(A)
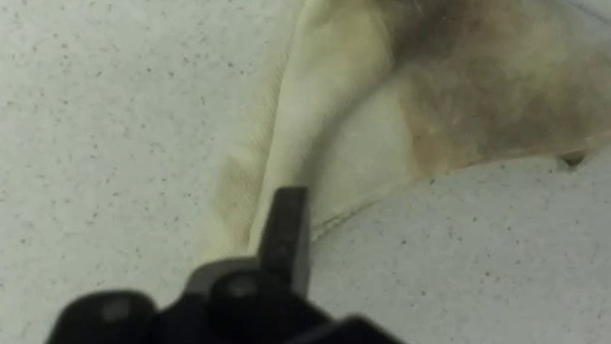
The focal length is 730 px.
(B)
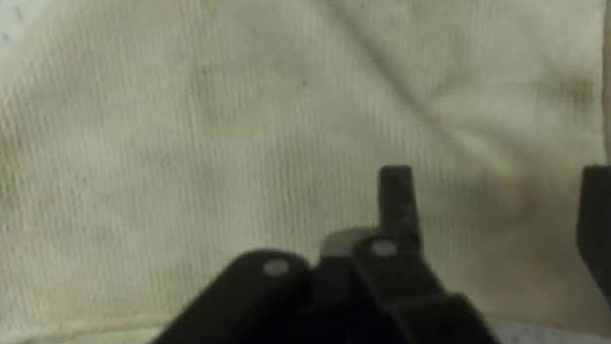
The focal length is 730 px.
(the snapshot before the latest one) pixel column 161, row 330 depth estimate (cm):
11.5
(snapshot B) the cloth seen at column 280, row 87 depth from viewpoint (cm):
21.5
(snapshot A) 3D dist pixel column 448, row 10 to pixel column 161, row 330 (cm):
22.2
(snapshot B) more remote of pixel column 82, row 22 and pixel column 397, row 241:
pixel column 82, row 22
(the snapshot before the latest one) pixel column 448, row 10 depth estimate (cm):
29.9
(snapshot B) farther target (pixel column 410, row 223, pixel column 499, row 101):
pixel column 499, row 101
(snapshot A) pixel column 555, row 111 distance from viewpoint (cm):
31.0
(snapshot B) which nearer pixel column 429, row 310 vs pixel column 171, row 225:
pixel column 429, row 310
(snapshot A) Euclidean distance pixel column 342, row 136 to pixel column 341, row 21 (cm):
5.5
